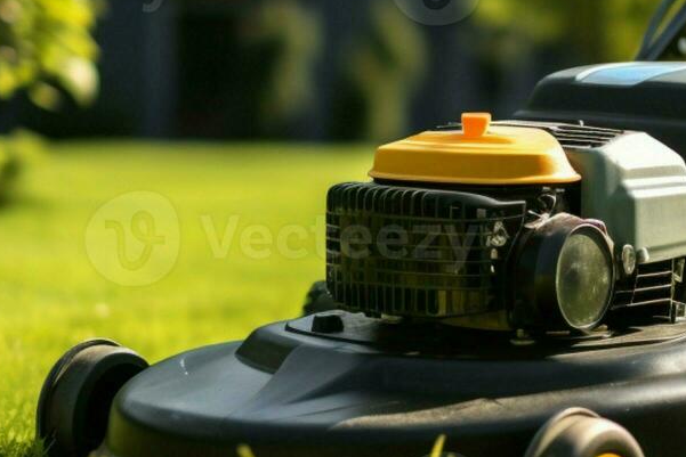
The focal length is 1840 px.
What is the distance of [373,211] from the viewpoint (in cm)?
259

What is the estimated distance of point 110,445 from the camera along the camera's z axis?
2.69m

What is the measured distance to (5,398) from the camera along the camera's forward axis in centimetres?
360

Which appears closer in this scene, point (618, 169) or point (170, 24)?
point (618, 169)

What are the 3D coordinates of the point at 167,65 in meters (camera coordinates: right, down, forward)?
(-1.68, -1.57, 18.05)

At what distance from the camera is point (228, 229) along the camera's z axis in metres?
7.71

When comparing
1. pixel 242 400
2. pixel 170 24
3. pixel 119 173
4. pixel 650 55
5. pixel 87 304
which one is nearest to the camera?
pixel 242 400

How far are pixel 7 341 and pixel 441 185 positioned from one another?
209 cm

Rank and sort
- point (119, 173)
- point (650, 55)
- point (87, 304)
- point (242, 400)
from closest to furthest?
1. point (242, 400)
2. point (650, 55)
3. point (87, 304)
4. point (119, 173)

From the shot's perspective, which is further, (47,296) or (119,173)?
(119,173)

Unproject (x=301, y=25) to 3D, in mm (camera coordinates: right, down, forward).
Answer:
(-373, -1876, 17177)

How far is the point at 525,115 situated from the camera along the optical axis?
3061 millimetres

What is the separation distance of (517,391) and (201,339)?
203 cm

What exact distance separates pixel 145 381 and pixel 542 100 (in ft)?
2.74

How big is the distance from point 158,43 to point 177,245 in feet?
36.5

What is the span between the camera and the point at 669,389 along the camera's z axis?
98.3 inches

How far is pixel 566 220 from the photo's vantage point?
8.23 ft

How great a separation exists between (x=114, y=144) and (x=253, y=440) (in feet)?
48.2

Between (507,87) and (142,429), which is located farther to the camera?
(507,87)

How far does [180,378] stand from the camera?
8.78ft

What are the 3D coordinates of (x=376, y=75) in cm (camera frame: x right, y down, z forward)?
(31, -141, 1702)

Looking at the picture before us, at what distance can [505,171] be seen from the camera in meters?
2.56

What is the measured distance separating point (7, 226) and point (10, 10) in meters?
1.18
